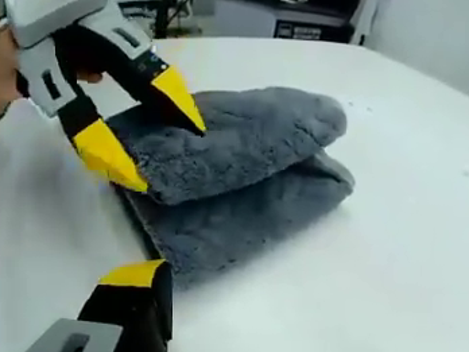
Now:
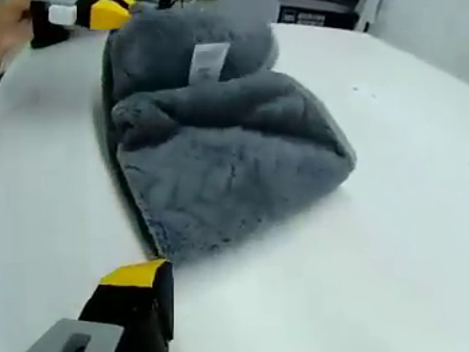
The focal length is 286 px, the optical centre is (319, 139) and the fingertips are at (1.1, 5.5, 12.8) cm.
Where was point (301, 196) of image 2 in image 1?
[303, 216]
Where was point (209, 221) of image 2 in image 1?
[216, 244]
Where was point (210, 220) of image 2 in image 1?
[218, 243]
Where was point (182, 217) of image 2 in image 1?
[190, 241]
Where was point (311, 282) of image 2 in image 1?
[314, 298]
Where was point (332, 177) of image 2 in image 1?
[332, 197]
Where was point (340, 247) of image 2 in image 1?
[341, 263]
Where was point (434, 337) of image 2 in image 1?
[434, 344]
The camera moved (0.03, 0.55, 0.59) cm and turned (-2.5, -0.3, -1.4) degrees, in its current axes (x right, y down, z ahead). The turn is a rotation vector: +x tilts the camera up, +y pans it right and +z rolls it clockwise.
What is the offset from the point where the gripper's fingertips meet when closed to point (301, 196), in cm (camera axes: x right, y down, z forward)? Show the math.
In image 1: (303, 216)
Lens distortion: small
With the camera's turn undone = (303, 216) rotated by (2.5, 0.3, 1.4) degrees = (303, 202)
Parallax in y = 202 − 196 = 6 px, too small to triangulate
Estimated depth ≈ 20.5 cm
Right of the camera = (x − centre x) × depth ÷ focal length = (301 − 319) × 20.5 ÷ 286 = -1.3 cm
Down from the camera = (y − centre y) × depth ÷ focal length = (196 − 139) × 20.5 ÷ 286 = 4.1 cm
From the fingertips = (right, down, depth) − fingertips = (-1.3, 4.1, 20.5) − (1.1, 5.5, 12.8) = (-2.4, -1.4, 7.7) cm
Between the fingers? no
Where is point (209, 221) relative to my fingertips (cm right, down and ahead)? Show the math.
In image 1: (216, 244)
Lens distortion: too large to triangulate
Estimated depth ≈ 16.0 cm
Right of the camera ≈ -6.7 cm
Down from the camera ≈ 5.1 cm
From the fingertips = (right, down, depth) − fingertips = (-6.7, 5.1, 16.0) − (1.1, 5.5, 12.8) = (-7.8, -0.4, 3.2) cm
Between the fingers? no
